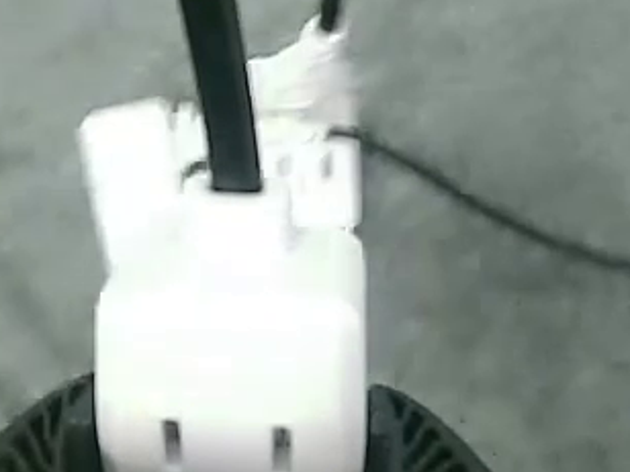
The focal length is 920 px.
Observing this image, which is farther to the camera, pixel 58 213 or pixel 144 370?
pixel 58 213

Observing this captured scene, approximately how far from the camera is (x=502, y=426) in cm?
26.2

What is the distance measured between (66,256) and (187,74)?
0.206 ft

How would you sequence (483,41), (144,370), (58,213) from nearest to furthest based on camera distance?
(144,370) < (58,213) < (483,41)

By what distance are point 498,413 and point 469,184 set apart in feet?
0.221

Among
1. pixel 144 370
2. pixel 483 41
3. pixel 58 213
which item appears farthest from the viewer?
pixel 483 41

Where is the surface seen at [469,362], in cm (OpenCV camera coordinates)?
(4.4, 3.6, 26.4)

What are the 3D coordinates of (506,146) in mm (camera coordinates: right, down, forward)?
(58, -27, 281)

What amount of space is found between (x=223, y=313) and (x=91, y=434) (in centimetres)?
2.4

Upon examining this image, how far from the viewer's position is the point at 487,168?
0.279 m

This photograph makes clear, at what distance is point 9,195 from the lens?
0.250 meters

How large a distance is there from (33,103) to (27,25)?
23mm

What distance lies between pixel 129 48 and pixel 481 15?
0.108 metres

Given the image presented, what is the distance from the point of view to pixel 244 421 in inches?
4.39

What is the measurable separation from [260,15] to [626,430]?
0.529ft

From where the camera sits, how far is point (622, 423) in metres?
0.268

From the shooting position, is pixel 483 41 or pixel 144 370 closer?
pixel 144 370

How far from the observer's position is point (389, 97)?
27.8cm

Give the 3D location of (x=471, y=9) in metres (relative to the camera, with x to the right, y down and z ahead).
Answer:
(0.048, -0.070, 0.289)

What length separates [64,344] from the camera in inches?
9.65

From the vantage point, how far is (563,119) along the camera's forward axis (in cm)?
28.6

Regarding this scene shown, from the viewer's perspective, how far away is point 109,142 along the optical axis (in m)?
0.219
